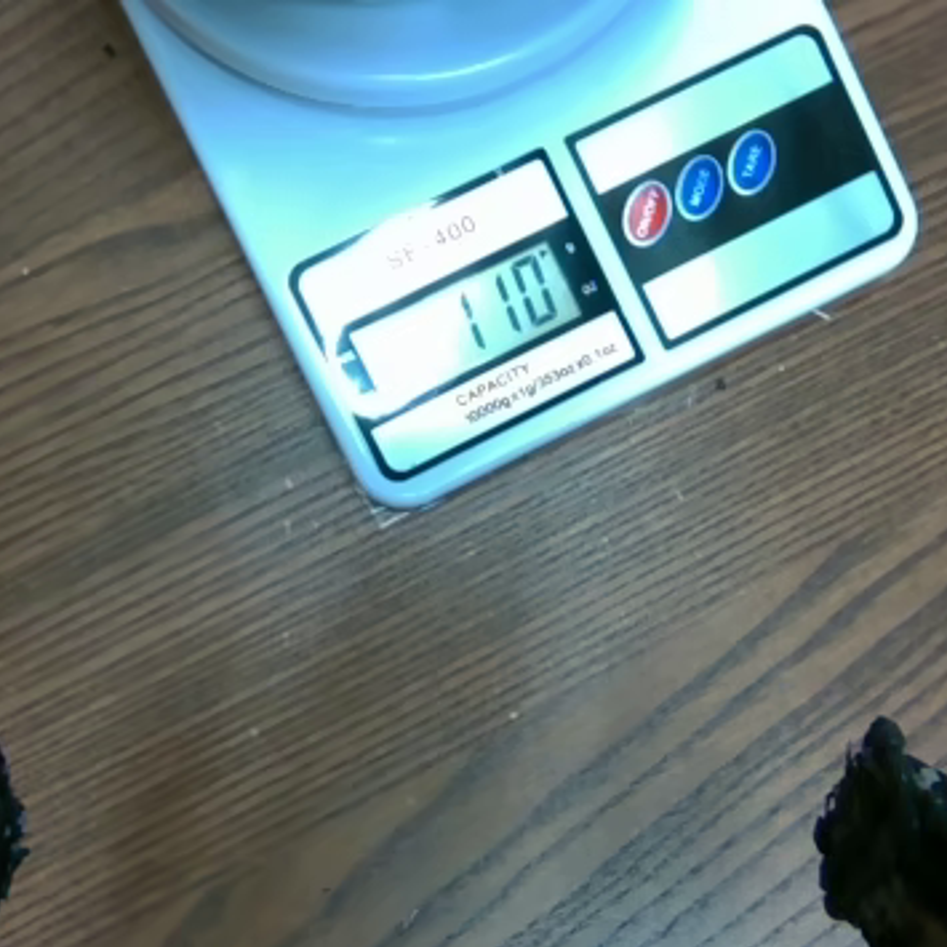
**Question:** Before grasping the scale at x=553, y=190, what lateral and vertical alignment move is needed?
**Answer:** 2.7 centimeters to the right, 4.4 centimeters up.

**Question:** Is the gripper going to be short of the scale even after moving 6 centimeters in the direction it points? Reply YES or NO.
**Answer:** YES.

